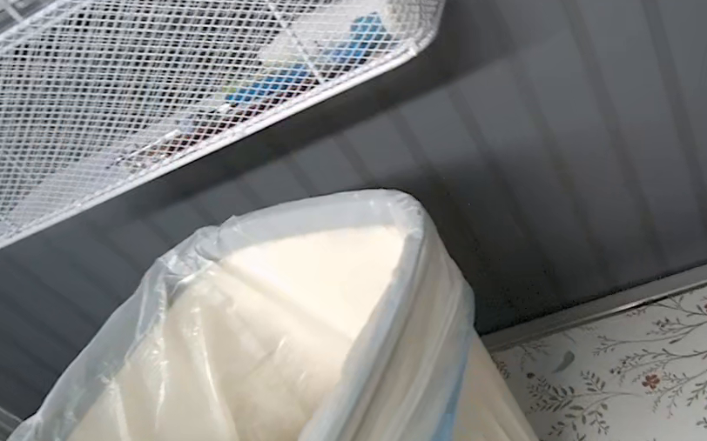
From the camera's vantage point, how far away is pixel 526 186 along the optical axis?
53.0cm

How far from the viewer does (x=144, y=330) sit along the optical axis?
44.4 cm

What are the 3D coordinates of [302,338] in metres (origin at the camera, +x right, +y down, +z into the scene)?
(-0.034, 0.088, 0.490)

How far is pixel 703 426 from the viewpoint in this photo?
418mm

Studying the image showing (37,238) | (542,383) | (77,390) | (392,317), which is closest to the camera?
(392,317)

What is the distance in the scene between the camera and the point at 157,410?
0.44m

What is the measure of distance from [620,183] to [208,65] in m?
0.35

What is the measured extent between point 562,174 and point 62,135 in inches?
14.74

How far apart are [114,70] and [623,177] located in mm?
396

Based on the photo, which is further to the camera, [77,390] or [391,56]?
[77,390]

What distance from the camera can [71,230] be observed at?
2.250 ft

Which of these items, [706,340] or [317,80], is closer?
[317,80]

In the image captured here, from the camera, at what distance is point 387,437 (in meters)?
0.26

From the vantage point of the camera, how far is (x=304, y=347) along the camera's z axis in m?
0.49

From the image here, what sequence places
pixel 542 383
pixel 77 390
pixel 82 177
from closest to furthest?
1. pixel 77 390
2. pixel 82 177
3. pixel 542 383

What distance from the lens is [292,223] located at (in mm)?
418

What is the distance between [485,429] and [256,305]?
0.21 m

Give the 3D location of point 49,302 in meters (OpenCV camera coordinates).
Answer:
(-0.319, 0.087, 0.766)

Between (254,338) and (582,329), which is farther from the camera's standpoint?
(582,329)

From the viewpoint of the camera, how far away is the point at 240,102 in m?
0.41

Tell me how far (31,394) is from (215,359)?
1.758 ft

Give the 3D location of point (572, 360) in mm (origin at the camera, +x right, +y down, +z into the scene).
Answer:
(215, 131, 544)

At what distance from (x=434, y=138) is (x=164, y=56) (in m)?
0.22
